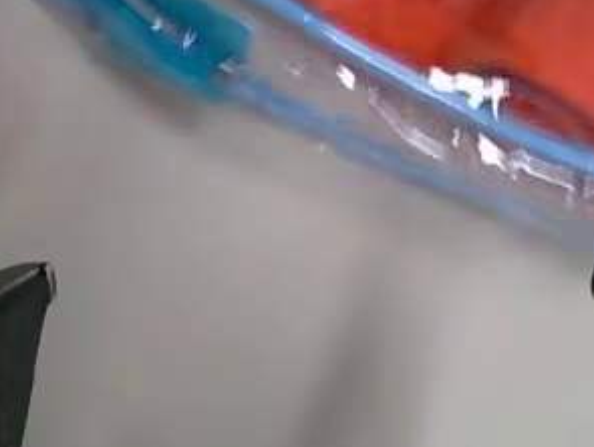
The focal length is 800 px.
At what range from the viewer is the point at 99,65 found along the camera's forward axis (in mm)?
162

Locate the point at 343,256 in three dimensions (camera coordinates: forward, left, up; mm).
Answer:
(169, -10, -7)

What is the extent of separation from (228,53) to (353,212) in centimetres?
4.5

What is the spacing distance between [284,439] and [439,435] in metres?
0.032

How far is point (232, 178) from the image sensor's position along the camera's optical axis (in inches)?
6.52

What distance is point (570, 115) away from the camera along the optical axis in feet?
0.596

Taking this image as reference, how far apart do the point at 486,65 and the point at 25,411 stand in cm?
12.5

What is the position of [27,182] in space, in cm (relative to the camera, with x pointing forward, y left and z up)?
(14.8, 5.1, 0.8)

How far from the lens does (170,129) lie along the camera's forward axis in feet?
0.535

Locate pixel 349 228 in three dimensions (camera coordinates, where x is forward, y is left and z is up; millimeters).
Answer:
(172, -11, -1)

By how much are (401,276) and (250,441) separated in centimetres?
4.9

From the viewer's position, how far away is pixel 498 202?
0.184 meters

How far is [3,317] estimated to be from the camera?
8.2 centimetres

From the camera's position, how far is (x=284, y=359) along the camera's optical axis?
0.156 meters

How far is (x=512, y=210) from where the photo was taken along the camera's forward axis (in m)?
0.184

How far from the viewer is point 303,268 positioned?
0.165 meters
